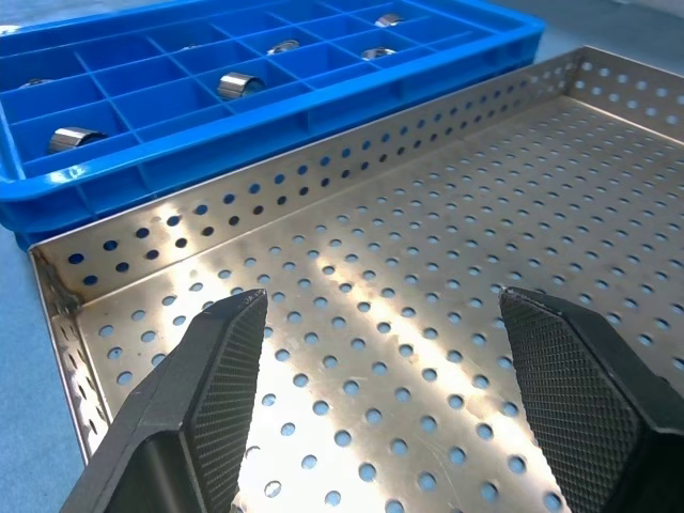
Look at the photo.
Prompt: depth of the point at x=516, y=307
A rough figure will do.
Response: It's about 96 millimetres away.

Prompt: depth of the point at x=210, y=428
A rough figure will do.
Response: It's about 65 millimetres away.

Prompt: depth of the point at x=622, y=497
A rough figure will do.
Response: It's about 62 millimetres away.

Prompt: depth of the point at x=599, y=265
A rough figure will do.
Response: It's about 237 millimetres away.

Prompt: depth of the point at x=354, y=428
A rough figure will do.
Response: It's about 175 millimetres away.

Prompt: depth of the point at x=622, y=297
A rough figure will do.
Response: It's about 220 millimetres away.

Prompt: I want to know how far the point at x=384, y=478 is from the camera. A rough figure will do.
Response: Depth: 161 millimetres.

Prompt: Give me the direct distance from the point at x=210, y=428 to the point at x=384, y=478. A rough figure will do.
Response: That's roughly 118 millimetres.

